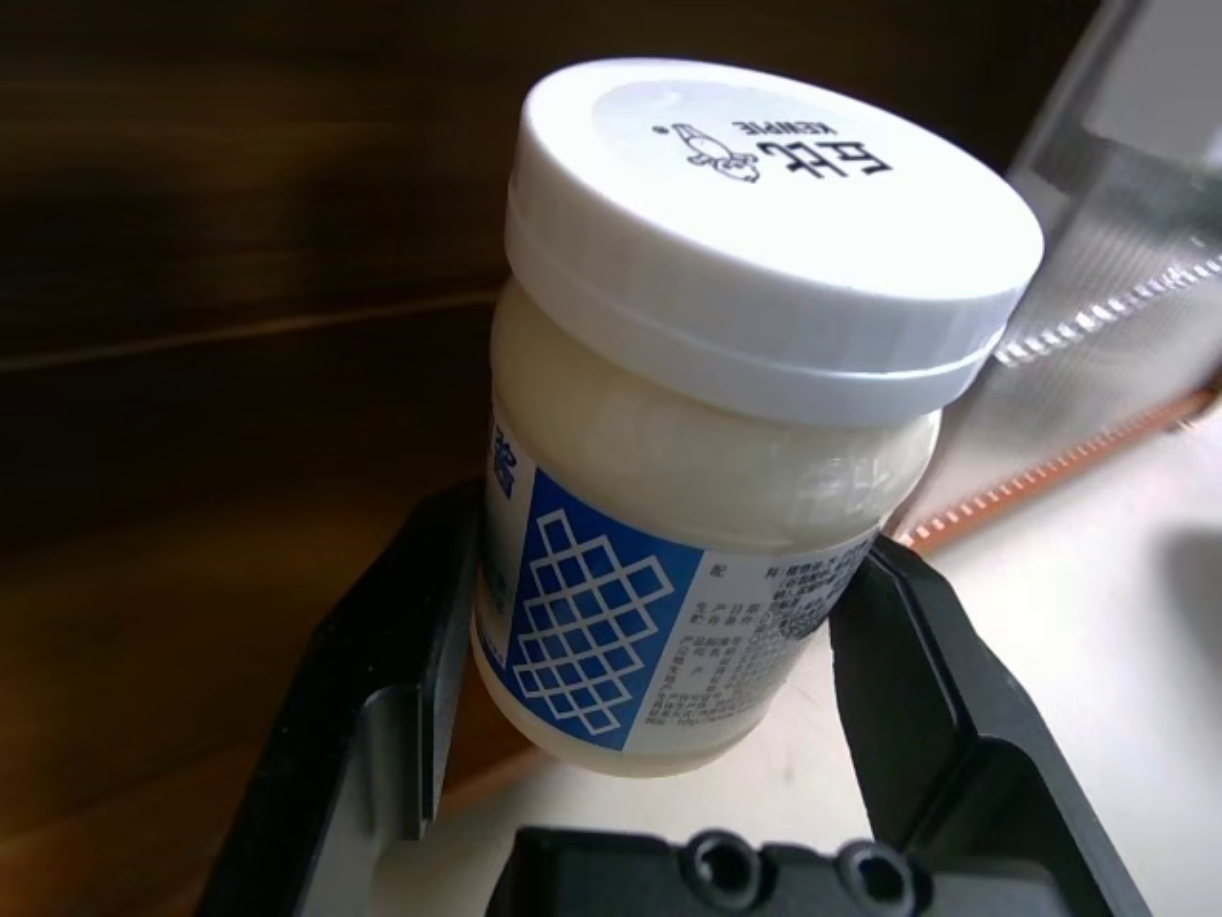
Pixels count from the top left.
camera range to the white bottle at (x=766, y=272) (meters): 0.055
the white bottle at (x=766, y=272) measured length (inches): 3.5
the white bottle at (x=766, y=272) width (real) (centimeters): 4.4
